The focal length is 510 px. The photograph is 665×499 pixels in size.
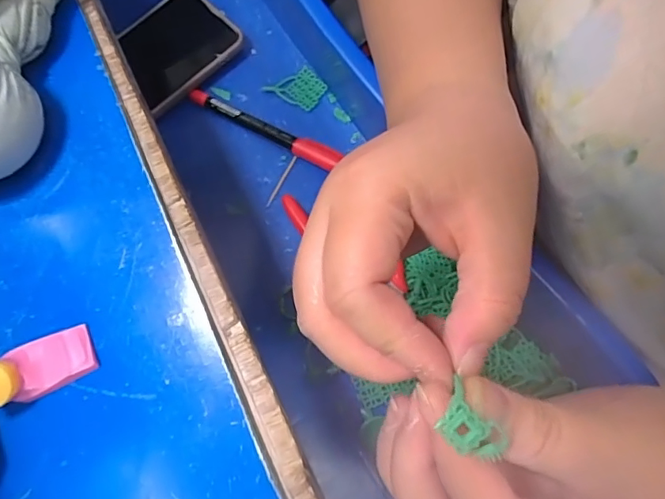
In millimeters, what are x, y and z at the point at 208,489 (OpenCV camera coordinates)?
(-47, 90, 187)

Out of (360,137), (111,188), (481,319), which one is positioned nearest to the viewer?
(481,319)

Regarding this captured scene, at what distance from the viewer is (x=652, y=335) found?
0.907ft

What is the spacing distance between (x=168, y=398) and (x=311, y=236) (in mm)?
89

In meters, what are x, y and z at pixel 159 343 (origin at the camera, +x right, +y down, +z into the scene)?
(-0.070, 0.038, 0.199)

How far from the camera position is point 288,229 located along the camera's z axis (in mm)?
351

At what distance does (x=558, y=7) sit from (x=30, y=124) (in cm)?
21.8

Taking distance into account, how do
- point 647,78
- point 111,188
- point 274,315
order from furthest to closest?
point 274,315 > point 111,188 > point 647,78

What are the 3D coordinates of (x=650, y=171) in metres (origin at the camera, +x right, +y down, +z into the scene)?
(0.121, -0.030, 0.203)

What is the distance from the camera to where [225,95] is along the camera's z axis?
373mm

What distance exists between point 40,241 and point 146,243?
0.159 ft

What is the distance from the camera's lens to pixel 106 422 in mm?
194

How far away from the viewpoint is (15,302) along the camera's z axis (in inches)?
8.10

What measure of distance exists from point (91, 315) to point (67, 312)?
0.01 m

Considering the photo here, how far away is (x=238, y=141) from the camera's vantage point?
36.6 centimetres

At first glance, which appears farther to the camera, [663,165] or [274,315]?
[274,315]

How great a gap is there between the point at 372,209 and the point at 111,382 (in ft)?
0.42

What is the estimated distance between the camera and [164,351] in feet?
0.65

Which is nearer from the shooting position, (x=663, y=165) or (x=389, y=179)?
(x=389, y=179)

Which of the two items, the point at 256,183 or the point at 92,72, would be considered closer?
the point at 92,72

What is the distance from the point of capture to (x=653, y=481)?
0.15 meters

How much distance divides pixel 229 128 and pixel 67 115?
0.15 m

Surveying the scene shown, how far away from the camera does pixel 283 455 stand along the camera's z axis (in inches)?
7.55
